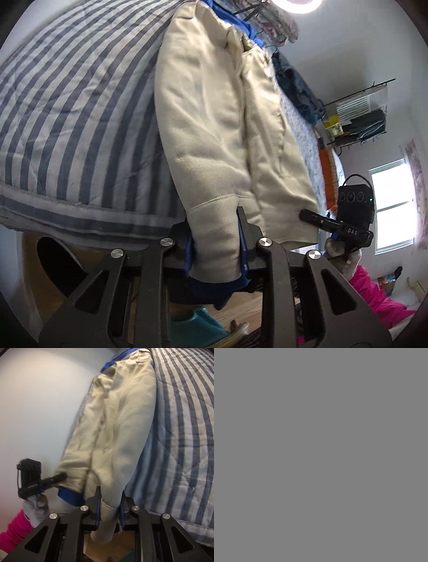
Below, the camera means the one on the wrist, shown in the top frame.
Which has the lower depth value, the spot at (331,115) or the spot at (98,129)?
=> The spot at (98,129).
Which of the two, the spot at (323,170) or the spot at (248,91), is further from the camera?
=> The spot at (323,170).
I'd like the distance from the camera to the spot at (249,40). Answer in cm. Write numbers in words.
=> Thirty-four centimetres.
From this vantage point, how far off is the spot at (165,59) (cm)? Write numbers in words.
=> Fourteen centimetres.
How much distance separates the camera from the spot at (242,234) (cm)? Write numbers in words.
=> Nine centimetres.
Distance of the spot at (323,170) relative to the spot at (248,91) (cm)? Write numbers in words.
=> One hundred eighty-seven centimetres.
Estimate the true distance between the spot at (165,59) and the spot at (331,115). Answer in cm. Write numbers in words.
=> Two hundred sixty-six centimetres.
